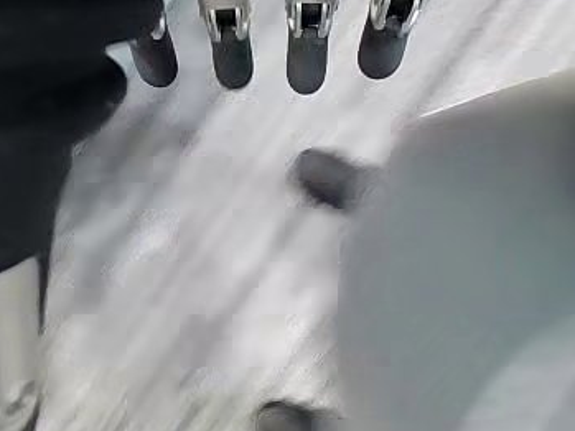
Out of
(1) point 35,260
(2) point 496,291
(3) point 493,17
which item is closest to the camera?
(1) point 35,260

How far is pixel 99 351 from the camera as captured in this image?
657 millimetres

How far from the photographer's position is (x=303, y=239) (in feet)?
2.060

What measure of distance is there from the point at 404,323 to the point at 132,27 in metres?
0.076

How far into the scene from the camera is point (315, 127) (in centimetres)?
62.6

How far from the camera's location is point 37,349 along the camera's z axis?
7.7 centimetres

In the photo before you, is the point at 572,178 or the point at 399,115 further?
the point at 399,115

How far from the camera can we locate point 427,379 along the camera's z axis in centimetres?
9.1

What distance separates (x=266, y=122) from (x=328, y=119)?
7.6cm

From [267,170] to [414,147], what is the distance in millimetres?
478

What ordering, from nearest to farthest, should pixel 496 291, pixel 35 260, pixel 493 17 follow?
pixel 35 260
pixel 496 291
pixel 493 17

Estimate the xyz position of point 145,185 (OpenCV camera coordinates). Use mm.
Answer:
(-179, -39, 644)

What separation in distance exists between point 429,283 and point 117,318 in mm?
609

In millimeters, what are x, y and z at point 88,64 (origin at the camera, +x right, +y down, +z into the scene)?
(-24, -18, 61)

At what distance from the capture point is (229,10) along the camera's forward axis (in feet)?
0.475

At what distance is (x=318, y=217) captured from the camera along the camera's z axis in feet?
2.058

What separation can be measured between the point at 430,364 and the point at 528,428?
19mm

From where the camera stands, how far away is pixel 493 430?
78 mm

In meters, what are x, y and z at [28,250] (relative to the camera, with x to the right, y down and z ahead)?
(-0.034, 0.005, 0.067)

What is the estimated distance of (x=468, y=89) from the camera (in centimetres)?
60.9

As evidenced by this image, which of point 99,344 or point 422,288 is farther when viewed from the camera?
point 99,344

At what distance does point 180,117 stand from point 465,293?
1.903 ft

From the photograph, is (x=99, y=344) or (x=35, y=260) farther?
(x=99, y=344)
